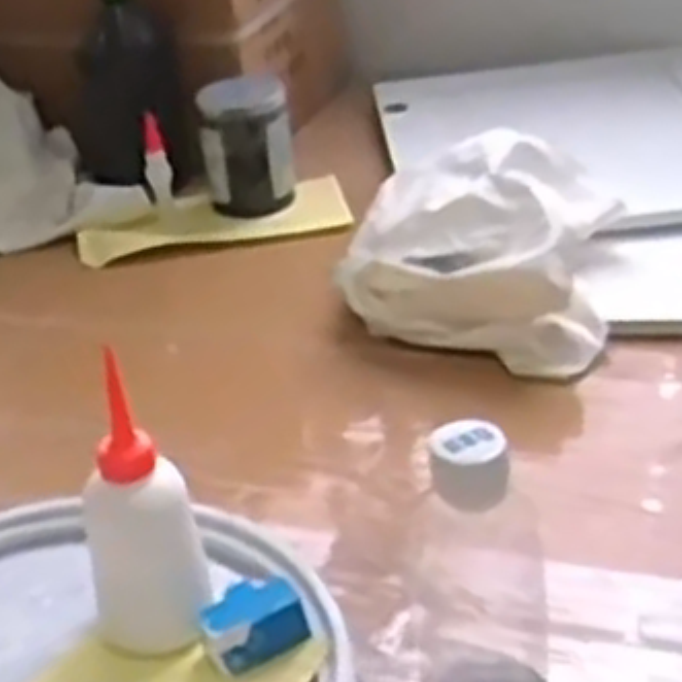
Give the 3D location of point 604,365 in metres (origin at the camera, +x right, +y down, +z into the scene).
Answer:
(0.176, 0.014, 0.998)

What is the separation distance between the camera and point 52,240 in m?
1.25

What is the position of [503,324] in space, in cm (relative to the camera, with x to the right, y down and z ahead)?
(11.0, -1.3, 99.7)

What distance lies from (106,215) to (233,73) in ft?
0.60

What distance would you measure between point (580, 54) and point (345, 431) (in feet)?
2.13

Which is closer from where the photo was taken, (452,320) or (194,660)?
(194,660)

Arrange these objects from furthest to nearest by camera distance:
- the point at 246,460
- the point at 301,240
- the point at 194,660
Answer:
the point at 301,240
the point at 246,460
the point at 194,660

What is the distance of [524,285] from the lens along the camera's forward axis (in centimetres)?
98.0

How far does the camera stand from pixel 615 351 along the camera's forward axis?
1002mm

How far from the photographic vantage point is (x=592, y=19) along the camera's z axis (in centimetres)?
143.7

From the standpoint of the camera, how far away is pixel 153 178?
1.26 m

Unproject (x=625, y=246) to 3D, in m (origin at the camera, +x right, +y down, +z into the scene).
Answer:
(0.213, -0.073, 1.104)

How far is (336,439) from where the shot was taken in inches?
37.93

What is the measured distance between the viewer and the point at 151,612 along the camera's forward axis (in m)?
0.74

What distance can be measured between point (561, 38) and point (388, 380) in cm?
57.7

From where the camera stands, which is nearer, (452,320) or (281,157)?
(452,320)

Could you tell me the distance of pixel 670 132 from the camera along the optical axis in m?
1.30

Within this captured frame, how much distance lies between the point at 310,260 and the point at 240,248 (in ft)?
0.23

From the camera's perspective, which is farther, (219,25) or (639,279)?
(219,25)

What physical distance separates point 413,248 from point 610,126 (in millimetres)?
383

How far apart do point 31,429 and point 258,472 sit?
177 mm

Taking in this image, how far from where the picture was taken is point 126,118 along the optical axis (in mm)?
1278

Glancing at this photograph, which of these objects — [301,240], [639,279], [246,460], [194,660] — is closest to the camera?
[194,660]
